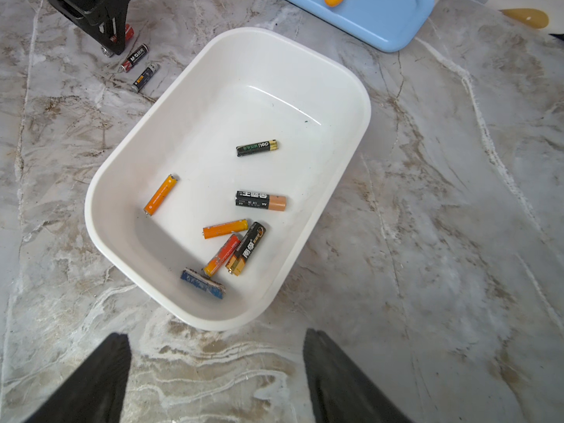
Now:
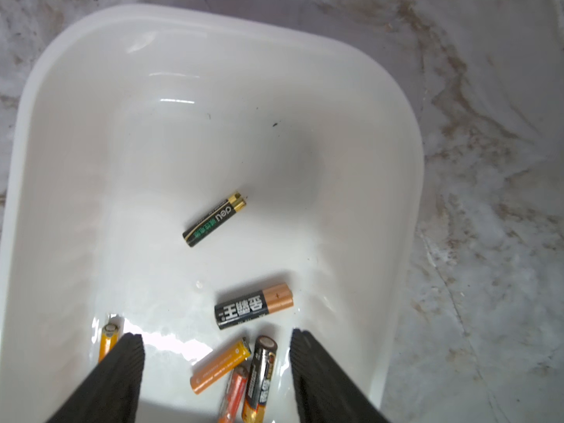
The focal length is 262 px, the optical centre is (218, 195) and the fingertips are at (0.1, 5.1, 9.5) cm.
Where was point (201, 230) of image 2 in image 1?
[247, 147]
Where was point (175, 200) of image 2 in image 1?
[237, 134]
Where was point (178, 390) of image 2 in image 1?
[190, 234]
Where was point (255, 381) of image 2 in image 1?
[244, 242]
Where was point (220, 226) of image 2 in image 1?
[259, 153]
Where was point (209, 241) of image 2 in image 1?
[249, 159]
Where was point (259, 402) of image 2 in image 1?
[242, 255]
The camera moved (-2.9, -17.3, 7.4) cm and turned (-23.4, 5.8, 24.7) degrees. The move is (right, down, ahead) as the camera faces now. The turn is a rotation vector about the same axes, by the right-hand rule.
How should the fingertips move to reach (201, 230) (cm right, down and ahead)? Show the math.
Match in image 1: (247, 147)
Lens distortion: small
With the camera's turn undone = (247, 147) rotated by (23.4, -5.8, -24.7) degrees = (171, 20)
Shift in y = 20 - 230 = -210 px
Pixels from centre = 20 - 195 = -175 px
Depth = (focal length * move down - pixels from centre * move ahead) / shift = (262 * (-17.3) - (-175) * 7.4) / (-210) = (-4532.6 - (-1295)) / (-210) = -3237.6 / (-210) = 15.4 cm
Right of the camera ≈ -1.0 cm
Down from the camera ≈ 1.9 cm
Offset = (right, down, depth) - fingertips = (-1.0, 1.9, 15.4) - (0.1, 5.1, 9.5) = (-1.1, -3.2, 5.9) cm
Would the fingertips close on that exact spot? no
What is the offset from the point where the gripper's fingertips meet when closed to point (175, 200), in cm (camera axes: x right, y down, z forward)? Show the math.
Match in image 1: (237, 134)
Lens distortion: small
With the camera's turn undone = (237, 134) rotated by (23.4, -5.8, -24.7) degrees = (153, 8)
Shift in y = 8 - 200 = -192 px
Pixels from centre = 8 - 195 = -187 px
Depth = (focal length * move down - pixels from centre * move ahead) / shift = (262 * (-17.3) - (-187) * 7.4) / (-192) = (-4532.6 - (-1383.8)) / (-192) = -3148.8 / (-192) = 16.4 cm
Right of the camera = (x - centre x) * depth / focal length = (175 - 218) * 16.4 / 262 = -2.7 cm
Down from the camera = (y - centre y) * depth / focal length = (200 - 195) * 16.4 / 262 = 0.3 cm
Offset = (right, down, depth) - fingertips = (-2.7, 0.3, 16.4) - (0.1, 5.1, 9.5) = (-2.8, -4.8, 6.9) cm
Would the fingertips close on that exact spot? no
